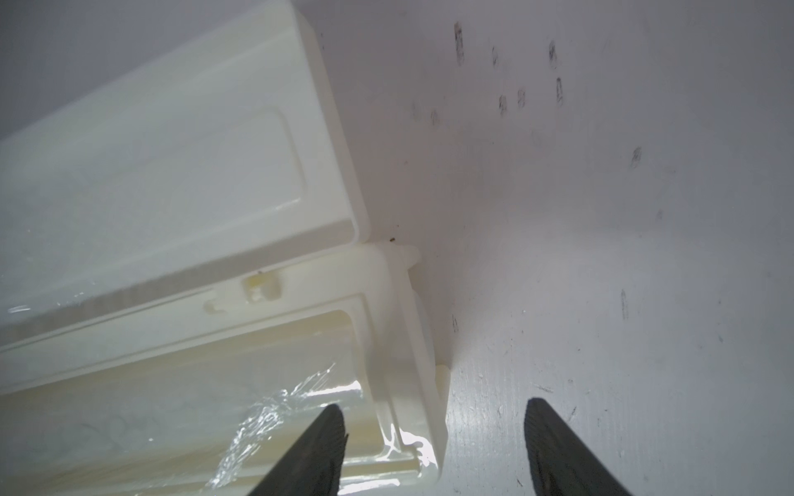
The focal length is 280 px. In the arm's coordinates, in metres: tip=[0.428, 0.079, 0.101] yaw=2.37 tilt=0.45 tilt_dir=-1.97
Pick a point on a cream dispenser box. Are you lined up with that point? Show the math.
Cream dispenser box: pixel (172, 172)
Spot straight below the gripper: (437, 331)
Error right in the picture ~ -0.141 m
Error up in the picture ~ 0.089 m
Picture right, in the arm's axes = (cos(yaw), sin(yaw)) = (cos(2.37), sin(2.37)) = (-0.717, 0.697)
Picture up, in the arm's axes = (-sin(yaw), cos(yaw)) = (-0.697, -0.717)
Move = error right * picture right + error up * picture up = -0.141 * (-0.717, 0.697) + 0.089 * (-0.697, -0.717) = (0.039, -0.162) m
Goal = tip + move = (0.428, 0.079) + (0.039, -0.162) = (0.467, -0.083) m
Length of the move = sqrt(0.039**2 + (-0.162)**2) = 0.167 m
Lined up (within 0.02 m)? 0.167 >= 0.02, so no
